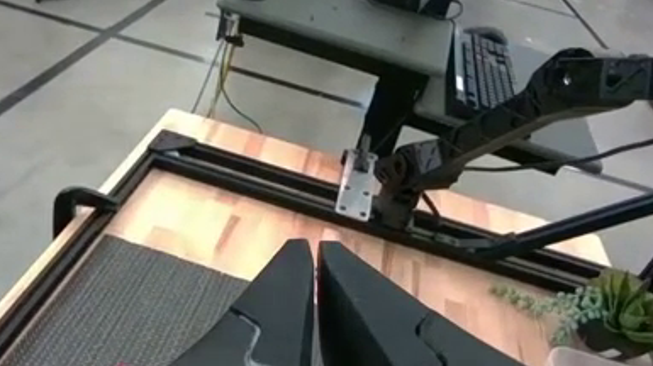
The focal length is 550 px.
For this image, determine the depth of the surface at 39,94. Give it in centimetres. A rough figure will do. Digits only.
236
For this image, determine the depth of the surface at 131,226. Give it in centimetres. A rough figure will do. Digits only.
69
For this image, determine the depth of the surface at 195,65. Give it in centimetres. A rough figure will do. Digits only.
298
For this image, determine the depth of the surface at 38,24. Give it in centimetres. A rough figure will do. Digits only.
290
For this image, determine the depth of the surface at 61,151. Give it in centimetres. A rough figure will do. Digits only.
209
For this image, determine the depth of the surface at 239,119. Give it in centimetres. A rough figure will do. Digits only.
265
